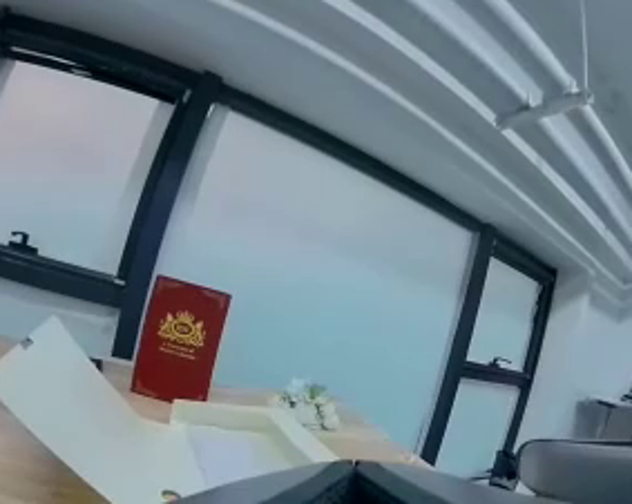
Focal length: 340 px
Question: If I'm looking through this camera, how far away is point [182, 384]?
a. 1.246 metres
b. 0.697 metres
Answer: b

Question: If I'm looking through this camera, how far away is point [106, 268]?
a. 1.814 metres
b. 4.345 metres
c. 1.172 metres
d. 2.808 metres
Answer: c

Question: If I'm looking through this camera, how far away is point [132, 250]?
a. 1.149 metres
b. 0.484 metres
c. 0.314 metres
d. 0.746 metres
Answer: a

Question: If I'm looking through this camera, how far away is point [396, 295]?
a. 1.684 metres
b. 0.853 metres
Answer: a

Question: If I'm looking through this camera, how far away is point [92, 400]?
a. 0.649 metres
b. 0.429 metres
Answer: b

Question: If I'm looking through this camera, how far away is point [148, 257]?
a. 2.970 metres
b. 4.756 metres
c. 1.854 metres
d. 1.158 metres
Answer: d

